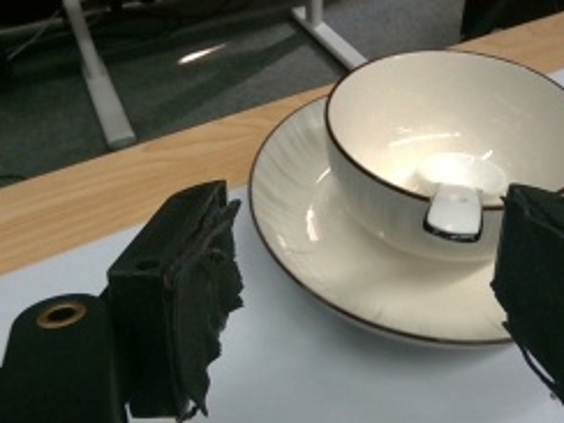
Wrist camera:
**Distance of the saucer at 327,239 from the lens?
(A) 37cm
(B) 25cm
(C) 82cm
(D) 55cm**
B

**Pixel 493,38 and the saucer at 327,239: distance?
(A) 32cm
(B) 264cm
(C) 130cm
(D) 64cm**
A

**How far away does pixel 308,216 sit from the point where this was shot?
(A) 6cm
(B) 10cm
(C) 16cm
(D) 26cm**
D

